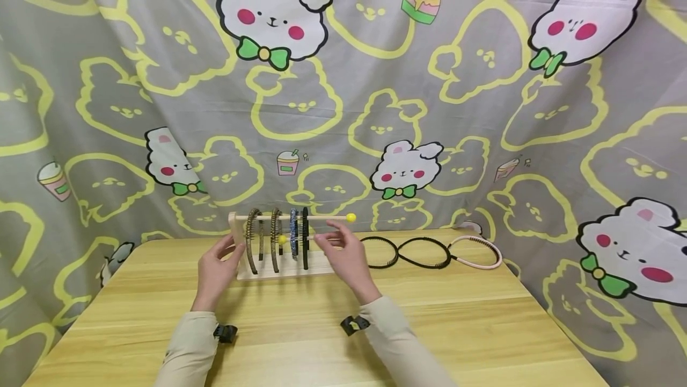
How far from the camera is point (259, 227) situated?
61.2 cm

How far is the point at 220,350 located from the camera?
1.541 ft

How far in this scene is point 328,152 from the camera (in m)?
0.63

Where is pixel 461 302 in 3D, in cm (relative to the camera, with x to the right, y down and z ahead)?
(27.1, 27.4, 57.3)

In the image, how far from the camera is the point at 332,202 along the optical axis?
0.71 metres

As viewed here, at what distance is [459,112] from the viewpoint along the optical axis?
621mm

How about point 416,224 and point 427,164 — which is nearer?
point 427,164

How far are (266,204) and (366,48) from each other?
476 mm

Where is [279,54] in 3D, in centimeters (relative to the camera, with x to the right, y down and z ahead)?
(-13.0, -31.3, 50.4)

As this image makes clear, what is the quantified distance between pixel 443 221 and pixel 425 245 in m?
0.12

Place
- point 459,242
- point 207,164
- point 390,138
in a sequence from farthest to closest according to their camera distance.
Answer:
point 459,242 > point 390,138 > point 207,164

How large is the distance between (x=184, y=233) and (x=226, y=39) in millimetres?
552

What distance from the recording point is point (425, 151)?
665mm

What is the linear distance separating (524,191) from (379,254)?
0.40 meters

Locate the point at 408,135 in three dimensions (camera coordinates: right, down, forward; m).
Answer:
(0.167, -0.168, 0.641)

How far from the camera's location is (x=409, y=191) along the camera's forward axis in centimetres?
72.1

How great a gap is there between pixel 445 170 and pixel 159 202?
76.7 centimetres

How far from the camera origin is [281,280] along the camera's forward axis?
1.991ft

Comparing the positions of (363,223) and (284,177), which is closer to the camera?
(284,177)

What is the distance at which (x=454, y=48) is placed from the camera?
0.55m

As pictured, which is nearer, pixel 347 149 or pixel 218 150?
pixel 218 150

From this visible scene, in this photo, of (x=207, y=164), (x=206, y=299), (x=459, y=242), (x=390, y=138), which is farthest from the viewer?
(x=459, y=242)

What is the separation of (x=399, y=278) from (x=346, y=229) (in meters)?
0.26
